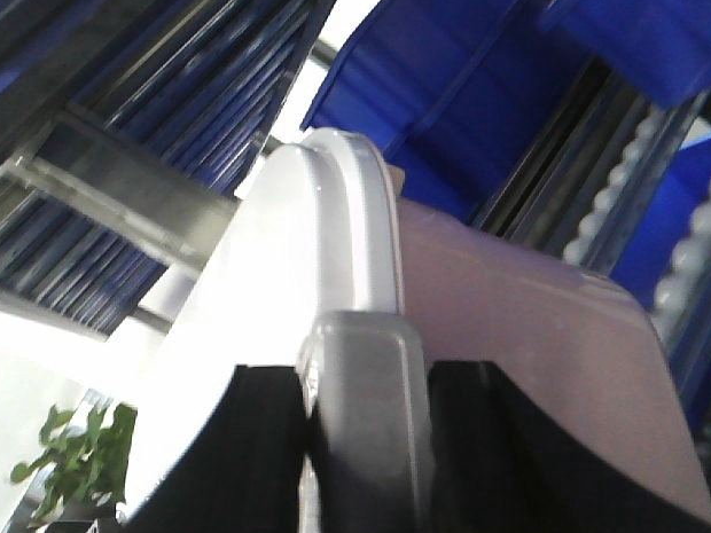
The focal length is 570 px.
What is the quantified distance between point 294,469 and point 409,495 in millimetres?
20

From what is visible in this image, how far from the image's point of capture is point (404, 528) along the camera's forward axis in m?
0.09

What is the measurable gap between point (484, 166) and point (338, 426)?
31.70 inches

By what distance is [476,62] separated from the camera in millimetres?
821

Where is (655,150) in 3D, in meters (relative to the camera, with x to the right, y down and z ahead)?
(0.329, -0.127, 0.622)

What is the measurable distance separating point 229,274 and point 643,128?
0.58m

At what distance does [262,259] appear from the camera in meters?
0.21

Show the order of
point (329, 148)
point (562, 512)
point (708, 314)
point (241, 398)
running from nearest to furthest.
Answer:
point (562, 512) < point (241, 398) < point (329, 148) < point (708, 314)

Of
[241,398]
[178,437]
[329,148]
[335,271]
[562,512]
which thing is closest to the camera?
[562,512]

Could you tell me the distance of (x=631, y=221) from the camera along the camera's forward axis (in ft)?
1.87

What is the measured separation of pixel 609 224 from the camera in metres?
0.58

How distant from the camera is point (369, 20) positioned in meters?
0.84

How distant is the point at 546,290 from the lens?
179mm

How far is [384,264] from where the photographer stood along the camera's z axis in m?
0.13

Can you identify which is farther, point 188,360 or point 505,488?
point 188,360

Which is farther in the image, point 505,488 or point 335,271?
point 335,271

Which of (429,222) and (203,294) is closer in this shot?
(429,222)

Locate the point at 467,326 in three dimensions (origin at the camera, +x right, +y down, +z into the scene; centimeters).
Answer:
(3.1, 1.7, 15.9)

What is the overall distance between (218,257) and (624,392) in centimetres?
22.2

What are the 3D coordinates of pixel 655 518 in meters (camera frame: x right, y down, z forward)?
(0.035, 0.029, 0.067)

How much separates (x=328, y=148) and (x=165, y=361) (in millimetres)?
223

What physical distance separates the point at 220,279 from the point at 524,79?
2.296 ft

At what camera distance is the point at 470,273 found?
0.17 metres
